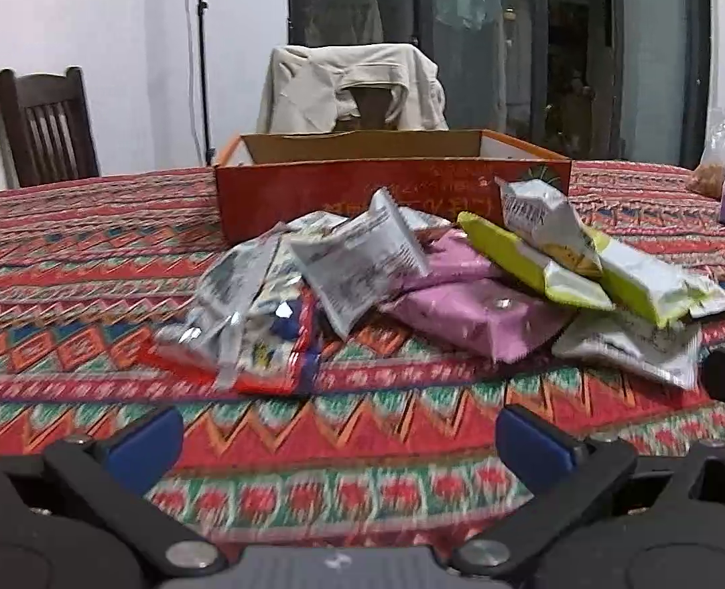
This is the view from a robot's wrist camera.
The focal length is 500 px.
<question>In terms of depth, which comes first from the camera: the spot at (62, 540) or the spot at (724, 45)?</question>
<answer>spot at (62, 540)</answer>
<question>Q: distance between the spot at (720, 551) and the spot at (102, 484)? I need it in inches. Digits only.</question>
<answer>3.8</answer>
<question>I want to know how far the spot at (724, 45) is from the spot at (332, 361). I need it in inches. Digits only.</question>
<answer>119.4</answer>
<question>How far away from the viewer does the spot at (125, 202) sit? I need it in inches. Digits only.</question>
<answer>22.6</answer>
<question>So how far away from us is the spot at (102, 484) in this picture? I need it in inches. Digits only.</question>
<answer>2.9</answer>
